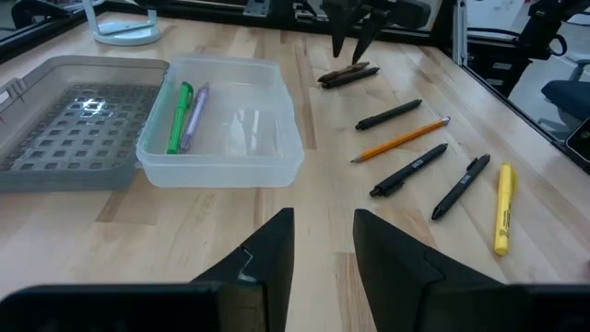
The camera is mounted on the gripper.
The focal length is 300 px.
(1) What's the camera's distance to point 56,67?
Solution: 351 millimetres
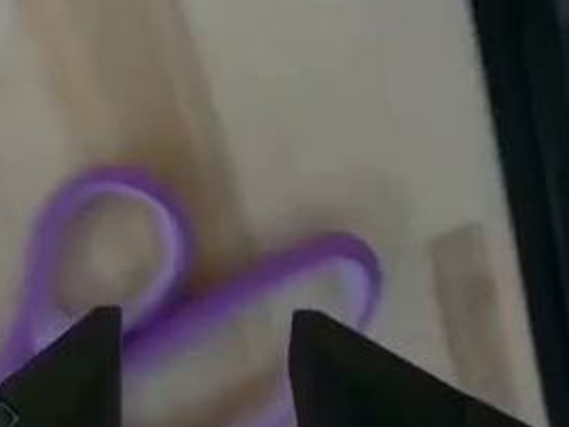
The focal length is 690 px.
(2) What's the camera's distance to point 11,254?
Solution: 158 millimetres
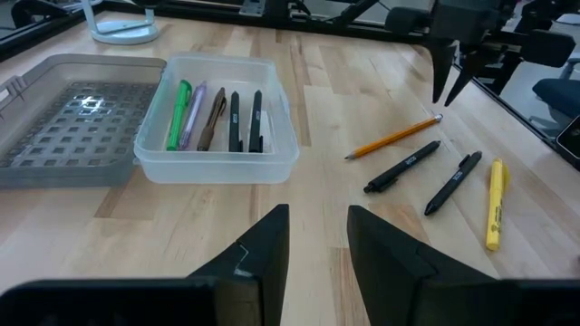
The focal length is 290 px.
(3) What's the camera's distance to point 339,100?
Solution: 434 millimetres
